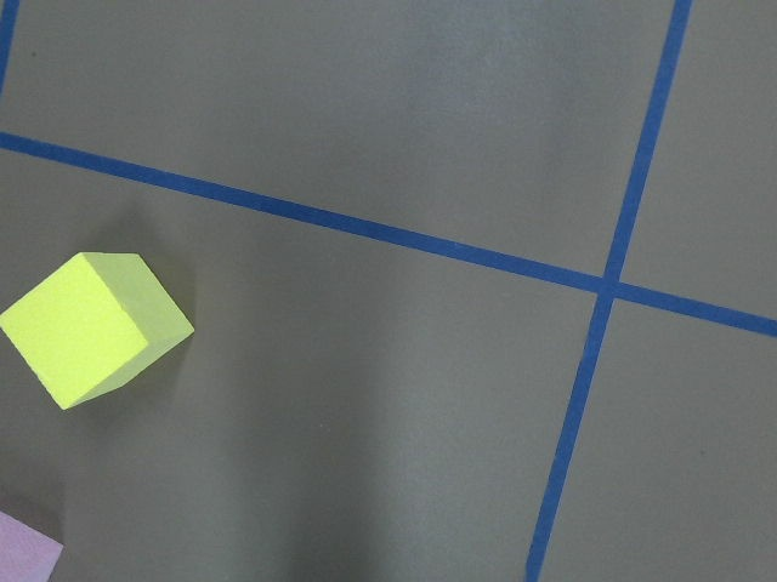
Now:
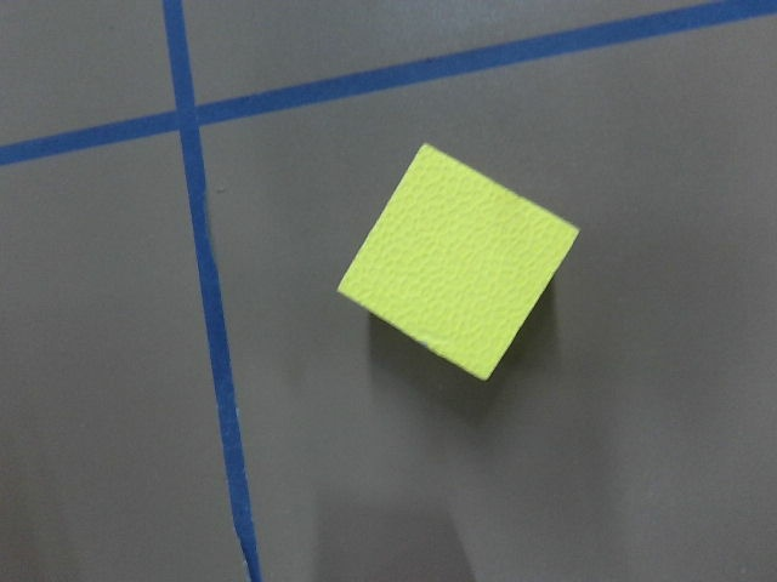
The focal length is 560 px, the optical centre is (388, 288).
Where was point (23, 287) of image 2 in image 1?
out of view
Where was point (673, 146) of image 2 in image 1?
[253, 349]
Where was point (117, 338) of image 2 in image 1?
out of view
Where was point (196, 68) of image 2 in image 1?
out of view
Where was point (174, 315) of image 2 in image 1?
out of view
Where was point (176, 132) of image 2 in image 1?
out of view
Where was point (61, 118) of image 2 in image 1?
out of view
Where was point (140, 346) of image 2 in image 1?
out of view
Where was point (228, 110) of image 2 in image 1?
out of view
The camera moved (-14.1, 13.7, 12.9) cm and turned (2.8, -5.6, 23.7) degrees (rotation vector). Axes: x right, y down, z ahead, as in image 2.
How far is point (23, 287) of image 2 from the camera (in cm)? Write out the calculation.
In image 1: out of view, so can't triangulate
Estimated depth ≈ 26.3 cm
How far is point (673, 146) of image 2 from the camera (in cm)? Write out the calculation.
In image 1: (253, 349)
Lens distortion: small
Without the rotation = (253, 349) rotated by (-2.8, 5.6, -23.7) degrees = (348, 413)
Parallax in x = 348 - 673 = -325 px
Pixels from centre = 348 - 388 = -40 px
Depth = (focal length × move right - pixels from centre × move ahead) / parallax = (560 × (-14.1) - (-40) × 12.9) / (-325) = (-7896 - (-516)) / (-325) = -7380 / (-325) = 22.7 cm
